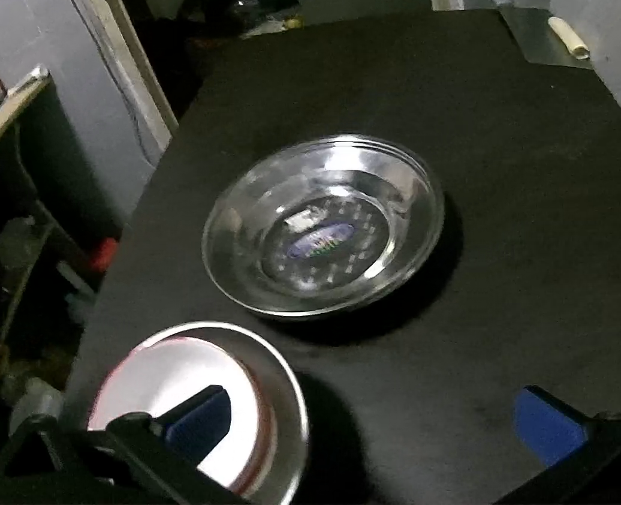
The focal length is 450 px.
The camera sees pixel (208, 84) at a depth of 54.5 cm.
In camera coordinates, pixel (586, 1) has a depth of 37.0 cm.
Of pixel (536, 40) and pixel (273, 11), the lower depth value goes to pixel (536, 40).
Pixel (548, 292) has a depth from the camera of 24.5 cm.
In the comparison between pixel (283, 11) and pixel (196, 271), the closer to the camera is pixel (196, 271).
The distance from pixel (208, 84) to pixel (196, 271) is 31.7 cm.
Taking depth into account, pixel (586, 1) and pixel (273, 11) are 146.5 cm apart.
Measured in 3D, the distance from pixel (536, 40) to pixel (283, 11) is 140.7 cm.
